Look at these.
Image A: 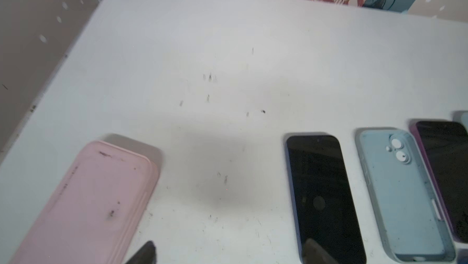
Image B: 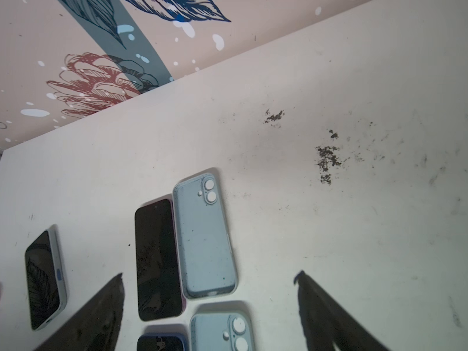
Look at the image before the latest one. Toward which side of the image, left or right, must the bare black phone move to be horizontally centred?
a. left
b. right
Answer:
a
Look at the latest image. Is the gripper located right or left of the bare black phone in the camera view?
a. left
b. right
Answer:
b
